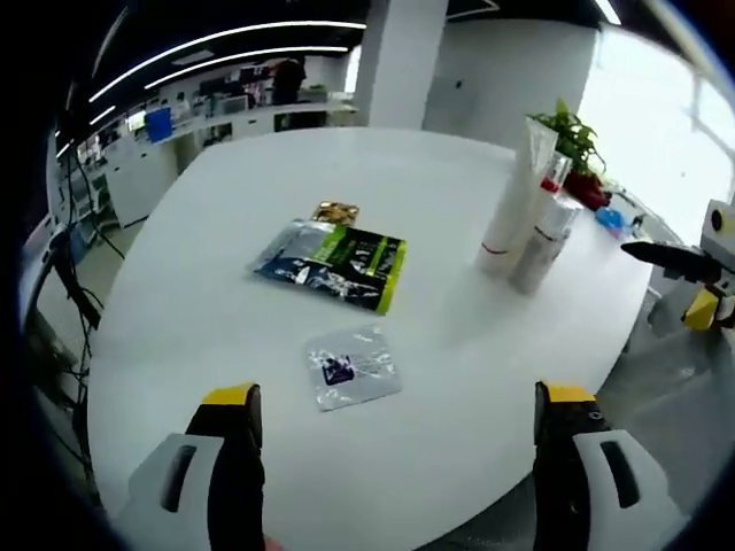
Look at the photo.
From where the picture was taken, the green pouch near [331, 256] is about 10.3 inches away.
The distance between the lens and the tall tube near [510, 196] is 8.4 inches.
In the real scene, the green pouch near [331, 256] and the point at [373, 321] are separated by 3.7 inches, point to point.
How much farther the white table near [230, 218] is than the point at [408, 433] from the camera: 6.0 inches.
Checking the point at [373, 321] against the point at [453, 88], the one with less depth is the point at [373, 321].
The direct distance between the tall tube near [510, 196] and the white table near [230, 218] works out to 14.7 inches.
